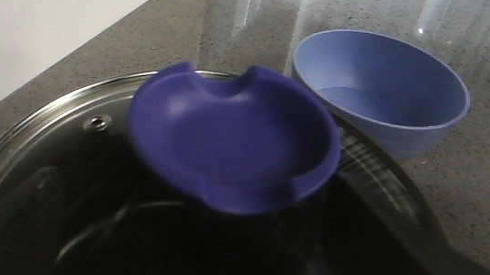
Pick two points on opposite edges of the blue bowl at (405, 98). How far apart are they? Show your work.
True size ≈ 14.6 cm
Edges: (314, 33), (448, 131)
Size in the image = sqrt((448 - 314)^2 + (131 - 33)^2) = 166 px
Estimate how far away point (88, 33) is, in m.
0.52
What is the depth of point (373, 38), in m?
0.45
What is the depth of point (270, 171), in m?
0.12
